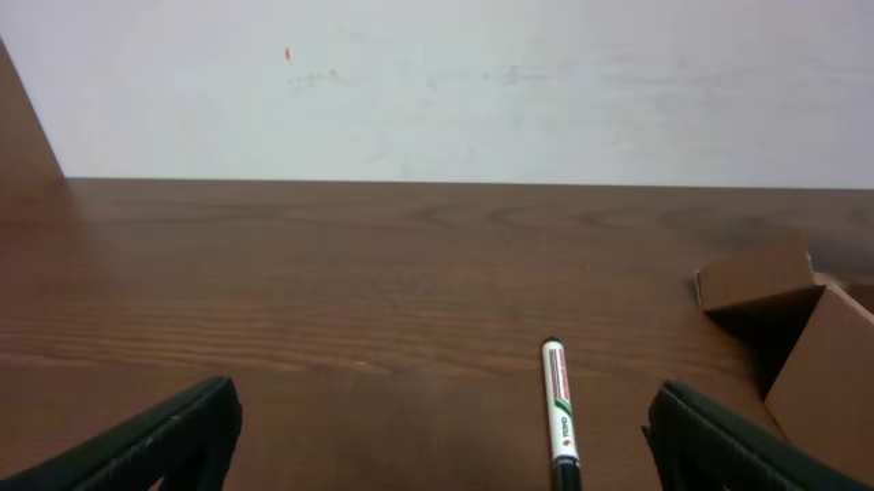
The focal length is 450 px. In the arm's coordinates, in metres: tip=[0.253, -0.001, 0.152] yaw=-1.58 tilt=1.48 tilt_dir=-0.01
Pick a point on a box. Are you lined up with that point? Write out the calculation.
Box: at (762, 292)
Spot straight below the gripper: below the picture
Offset right in the picture ≈ 0.223 m
Offset up in the picture ≈ 0.177 m
Picture right, in the arm's axes = (cos(yaw), sin(yaw)) = (cos(-1.58), sin(-1.58)) = (-0.009, -1.000)
Picture up, in the arm's axes = (-sin(yaw), cos(yaw)) = (1.000, -0.009)
Move = offset right · picture right + offset up · picture up = 0.223 · (-0.009, -1.000) + 0.177 · (1.000, -0.009) = (0.175, -0.225) m
Goal = tip + move = (0.253, -0.001) + (0.175, -0.225) = (0.428, -0.226) m
Length of the move = √(0.175² + (-0.225)²) = 0.285 m
Lined up (within 0.02 m)? 0.285 ≥ 0.02, so no
